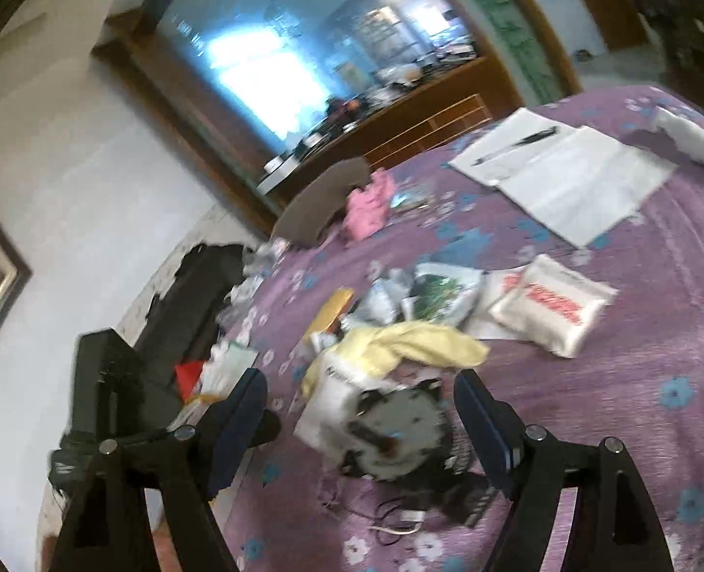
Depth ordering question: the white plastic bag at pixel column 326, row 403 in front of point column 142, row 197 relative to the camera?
Yes

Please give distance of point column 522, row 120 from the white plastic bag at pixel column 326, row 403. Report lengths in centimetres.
About 49.8cm, straight-line.

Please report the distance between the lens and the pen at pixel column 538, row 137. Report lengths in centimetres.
I'd estimate 32.9cm.

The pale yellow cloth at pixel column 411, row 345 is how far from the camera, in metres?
0.208m from the camera.

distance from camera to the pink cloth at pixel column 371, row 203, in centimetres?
Somewhere near 48.5cm.

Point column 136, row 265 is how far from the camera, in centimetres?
124.8cm.

